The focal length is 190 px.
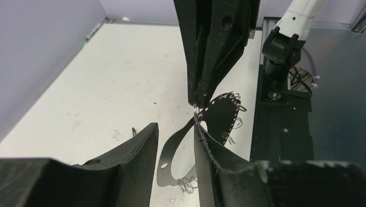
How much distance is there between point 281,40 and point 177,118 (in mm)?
321

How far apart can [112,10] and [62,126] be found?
24.84 inches

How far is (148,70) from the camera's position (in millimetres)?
651

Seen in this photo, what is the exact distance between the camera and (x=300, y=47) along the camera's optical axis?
440 mm

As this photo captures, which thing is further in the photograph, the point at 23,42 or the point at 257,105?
the point at 23,42

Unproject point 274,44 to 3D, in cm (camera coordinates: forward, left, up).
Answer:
(44.8, -22.4, 14.8)

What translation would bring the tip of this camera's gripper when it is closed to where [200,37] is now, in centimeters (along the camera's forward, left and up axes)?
(1.1, -2.1, 7.5)

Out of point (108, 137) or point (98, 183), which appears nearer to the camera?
point (98, 183)

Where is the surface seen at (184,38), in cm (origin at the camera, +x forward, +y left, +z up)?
(16.3, -0.3, 5.8)

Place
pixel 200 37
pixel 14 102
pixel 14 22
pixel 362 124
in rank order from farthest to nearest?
pixel 14 102 > pixel 14 22 > pixel 362 124 > pixel 200 37

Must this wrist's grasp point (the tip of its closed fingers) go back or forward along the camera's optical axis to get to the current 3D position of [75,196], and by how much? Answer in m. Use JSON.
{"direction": "back", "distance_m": 0.107}

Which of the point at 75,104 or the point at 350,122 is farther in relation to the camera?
the point at 75,104

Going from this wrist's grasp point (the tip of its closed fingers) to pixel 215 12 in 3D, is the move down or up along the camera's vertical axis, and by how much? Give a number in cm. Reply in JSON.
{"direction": "up", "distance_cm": 8.8}

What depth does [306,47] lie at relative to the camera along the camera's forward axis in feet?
2.009

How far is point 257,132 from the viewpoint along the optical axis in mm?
463

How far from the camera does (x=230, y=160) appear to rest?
0.076 m

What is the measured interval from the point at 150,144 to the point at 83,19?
913 mm

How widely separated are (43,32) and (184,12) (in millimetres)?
738

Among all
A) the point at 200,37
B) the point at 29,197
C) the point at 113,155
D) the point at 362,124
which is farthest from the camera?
the point at 362,124

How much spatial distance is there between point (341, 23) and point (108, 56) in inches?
33.81

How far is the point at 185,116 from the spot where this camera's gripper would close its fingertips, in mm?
371

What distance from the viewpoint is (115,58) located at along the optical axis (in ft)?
2.347

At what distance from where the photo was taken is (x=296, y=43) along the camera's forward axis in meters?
0.423

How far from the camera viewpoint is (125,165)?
0.068m

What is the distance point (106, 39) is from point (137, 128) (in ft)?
1.622

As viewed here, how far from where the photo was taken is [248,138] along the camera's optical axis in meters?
0.459

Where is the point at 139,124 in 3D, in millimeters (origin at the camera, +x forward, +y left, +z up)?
(526, 120, -52)
